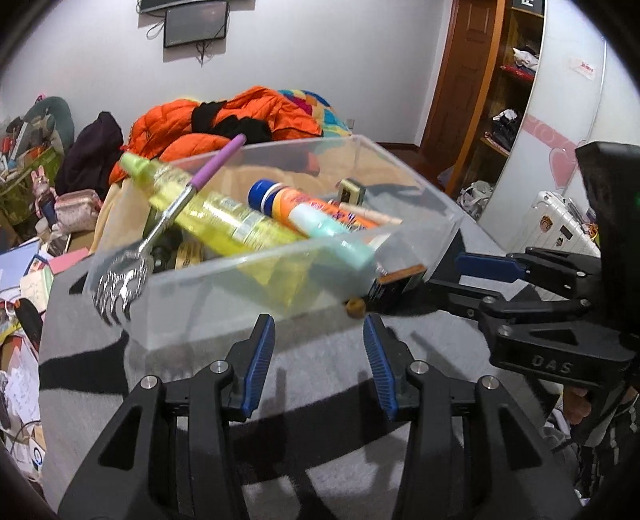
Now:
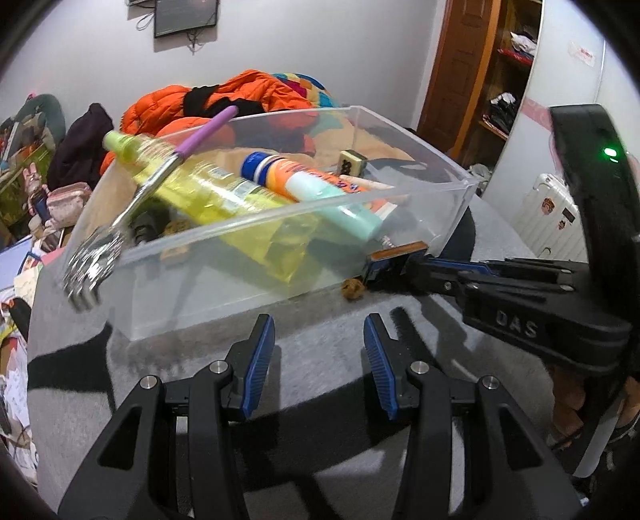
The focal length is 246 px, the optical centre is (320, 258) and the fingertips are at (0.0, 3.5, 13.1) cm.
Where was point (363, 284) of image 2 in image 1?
[366, 302]
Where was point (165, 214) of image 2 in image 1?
[178, 235]
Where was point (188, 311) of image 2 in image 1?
[200, 325]
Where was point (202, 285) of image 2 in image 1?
[211, 301]
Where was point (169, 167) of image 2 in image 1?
[185, 198]
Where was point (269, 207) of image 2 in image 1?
[274, 236]
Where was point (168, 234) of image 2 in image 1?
[184, 258]
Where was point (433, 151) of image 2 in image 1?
[427, 184]
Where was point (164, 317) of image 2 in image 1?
[177, 329]
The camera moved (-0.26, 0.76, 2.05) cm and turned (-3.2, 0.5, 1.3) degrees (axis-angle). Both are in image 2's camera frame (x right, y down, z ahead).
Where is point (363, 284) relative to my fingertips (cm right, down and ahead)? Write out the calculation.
Match in image 1: (366, 302)
Lens distortion: small
Corrected for the turn = (366, 302) rotated by (3.2, -0.5, -1.3) degrees = (364, 287)
Parallax in y = 287 − 284 = 3 px, too small to triangulate
Estimated depth ≈ 16.4 cm
Right of the camera = (x − centre x) × depth / focal length = (363 − 320) × 16.4 / 246 = 2.9 cm
Down from the camera = (y − centre y) × depth / focal length = (284 − 258) × 16.4 / 246 = 1.7 cm
Offset = (right, down, depth) − fingertips = (2.9, 1.7, 16.4) − (0.0, 3.5, 13.1) = (2.9, -1.8, 3.3) cm
Between the fingers? no
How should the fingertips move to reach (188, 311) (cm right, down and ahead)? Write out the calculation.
Match in image 1: (200, 325)
Lens distortion: too large to triangulate
Estimated depth ≈ 12.3 cm
Right of the camera ≈ -7.5 cm
Down from the camera ≈ 3.0 cm
Offset = (right, down, depth) − fingertips = (-7.5, 3.0, 12.3) − (0.0, 3.5, 13.1) = (-7.5, -0.5, -0.8) cm
Between the fingers? no
